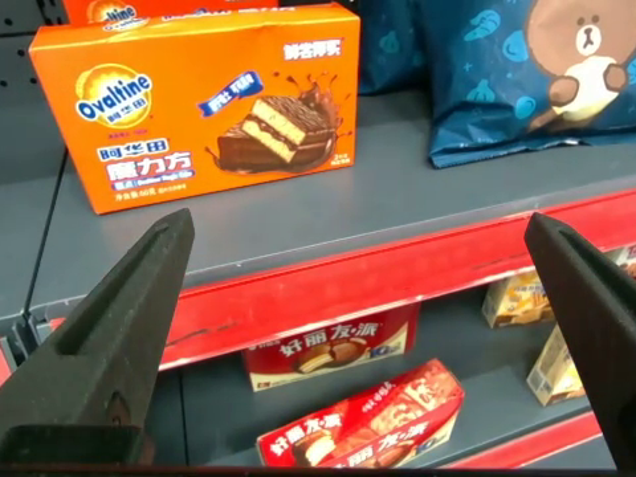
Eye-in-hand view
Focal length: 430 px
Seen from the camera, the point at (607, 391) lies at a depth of 8.4 cm.
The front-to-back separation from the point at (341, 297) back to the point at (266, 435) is 21.5 cm.
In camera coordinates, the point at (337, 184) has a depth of 30.7 cm.
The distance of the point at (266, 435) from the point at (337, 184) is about 31.1 cm.
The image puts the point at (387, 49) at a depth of 40.1 cm.
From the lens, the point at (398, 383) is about 51.2 cm away.
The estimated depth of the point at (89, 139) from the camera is 24.5 cm.
